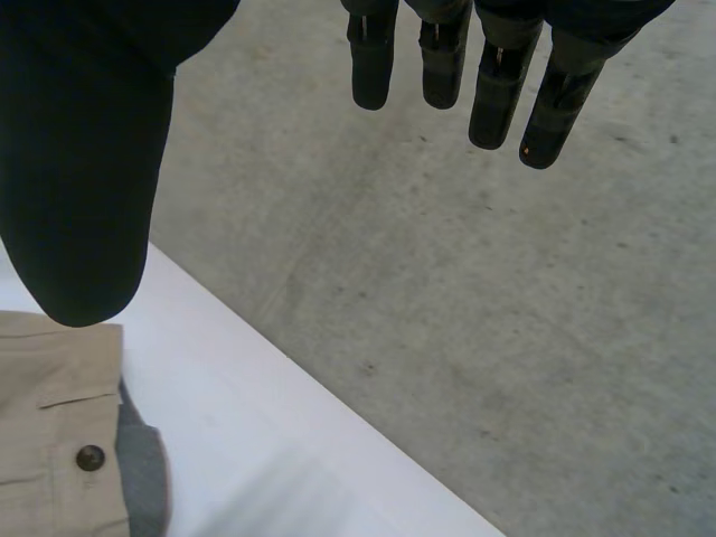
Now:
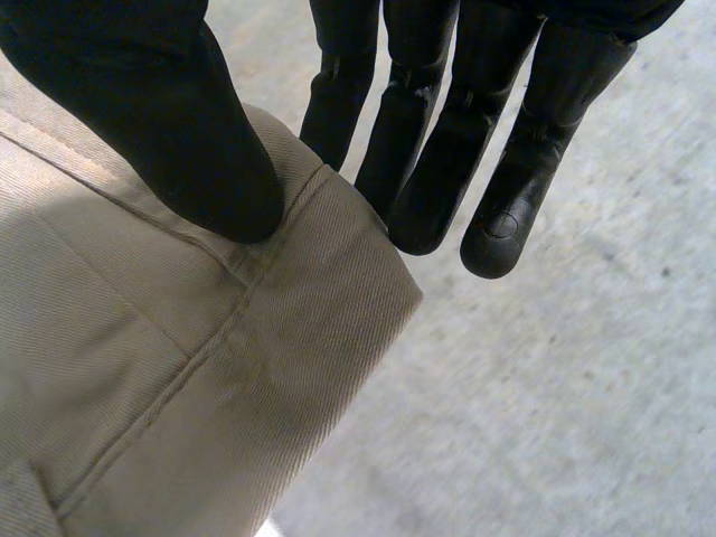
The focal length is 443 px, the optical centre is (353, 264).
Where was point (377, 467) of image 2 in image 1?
[457, 364]
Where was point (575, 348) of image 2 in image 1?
[606, 224]
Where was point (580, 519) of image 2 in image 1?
[637, 365]
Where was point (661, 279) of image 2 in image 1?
[671, 146]
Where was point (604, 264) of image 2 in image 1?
[618, 146]
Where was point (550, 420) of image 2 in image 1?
[597, 290]
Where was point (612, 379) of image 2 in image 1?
[643, 243]
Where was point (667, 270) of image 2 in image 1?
[674, 137]
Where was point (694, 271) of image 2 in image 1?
[699, 132]
